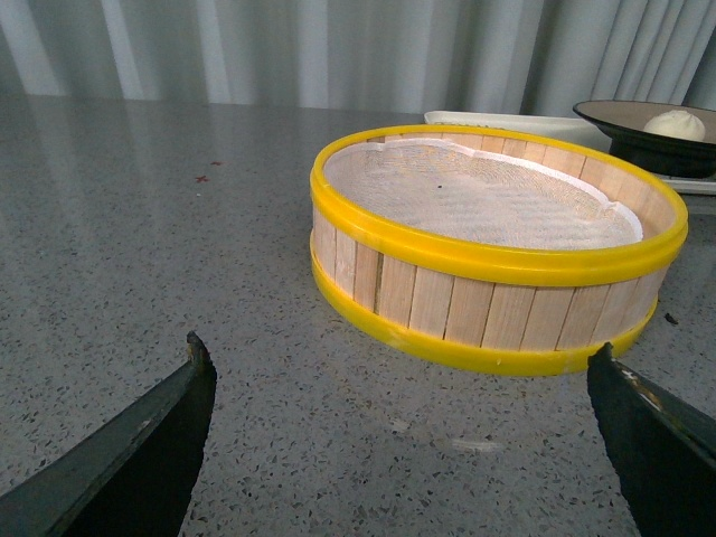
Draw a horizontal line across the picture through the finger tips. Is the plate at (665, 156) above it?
yes

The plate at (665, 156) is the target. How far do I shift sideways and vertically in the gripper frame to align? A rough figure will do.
right 275 millimetres; down 39 millimetres

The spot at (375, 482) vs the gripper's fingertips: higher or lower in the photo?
lower

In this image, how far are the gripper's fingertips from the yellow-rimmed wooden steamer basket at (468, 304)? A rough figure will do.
101 millimetres

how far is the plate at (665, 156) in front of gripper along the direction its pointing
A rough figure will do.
329 millimetres

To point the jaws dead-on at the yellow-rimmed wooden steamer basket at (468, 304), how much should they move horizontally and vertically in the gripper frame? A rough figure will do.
right 39 millimetres; down 39 millimetres

